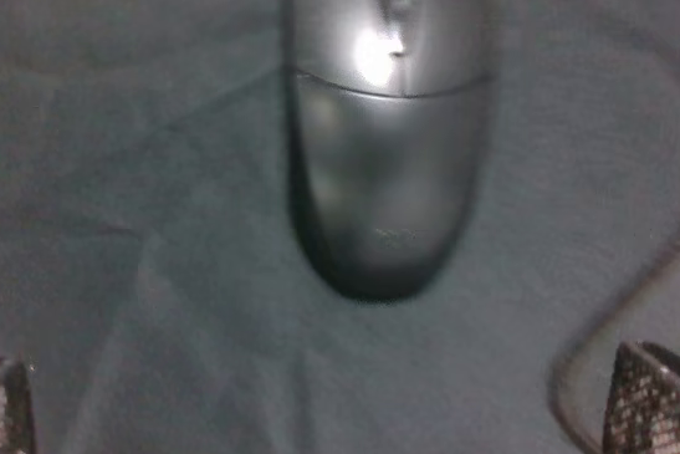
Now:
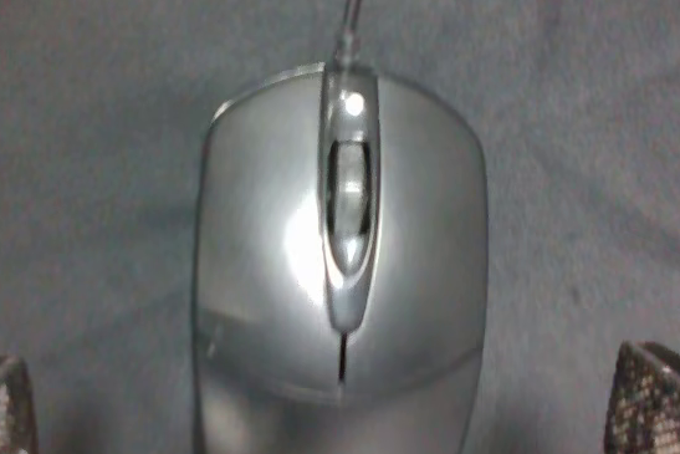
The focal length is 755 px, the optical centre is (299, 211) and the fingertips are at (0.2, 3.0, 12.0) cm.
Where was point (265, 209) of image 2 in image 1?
out of view
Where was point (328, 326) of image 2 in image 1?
[389, 53]
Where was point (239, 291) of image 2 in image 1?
[327, 35]
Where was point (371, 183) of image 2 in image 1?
out of view
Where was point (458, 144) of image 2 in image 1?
out of view
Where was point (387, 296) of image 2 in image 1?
[431, 31]
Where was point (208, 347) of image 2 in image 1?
[304, 75]
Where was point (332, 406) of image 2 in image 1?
[396, 105]
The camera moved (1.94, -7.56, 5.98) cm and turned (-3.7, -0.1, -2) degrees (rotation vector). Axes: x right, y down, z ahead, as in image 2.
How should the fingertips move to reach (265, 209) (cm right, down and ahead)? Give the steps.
In image 1: out of view, so can't triangulate
Depth by eye ≈ 14.1 cm
Right of the camera = (x - centre x) × depth / focal length = (265 - 299) × 14.1 / 755 = -0.6 cm
Down from the camera = (y - centre y) × depth / focal length = (209 - 211) × 14.1 / 755 = 0.0 cm
Offset = (right, down, depth) - fingertips = (-0.6, 0.0, 14.1) - (0.2, 3.0, 12.0) = (-0.8, -3.0, 2.1) cm
Would closing now pinch that exact spot? no
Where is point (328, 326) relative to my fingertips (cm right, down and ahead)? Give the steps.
In image 1: (389, 53)
Lens distortion: small
With the camera's turn undone = (389, 53) rotated by (3.7, 0.1, 2) degrees = (398, 5)
Disparity in y = 5 - 326 = -321 px
Pixels from centre = 5 - 211 = -206 px
Depth = (focal length × move down - pixels from centre × move ahead) / disparity = (755 × (-7.56) - (-206) × 5.98) / (-321) = (-5707.8 - (-1231.88)) / (-321) = -4475.92 / (-321) = 13.9 cm
Right of the camera = (x - centre x) × depth / focal length = (328 - 299) × 13.9 / 755 = 0.5 cm
Down from the camera = (y - centre y) × depth / focal length = (326 - 211) × 13.9 / 755 = 2.1 cm
Offset = (right, down, depth) - fingertips = (0.5, 2.1, 13.9) - (0.2, 3.0, 12.0) = (0.3, -0.9, 1.9) cm
Would closing now pinch that exact spot? no
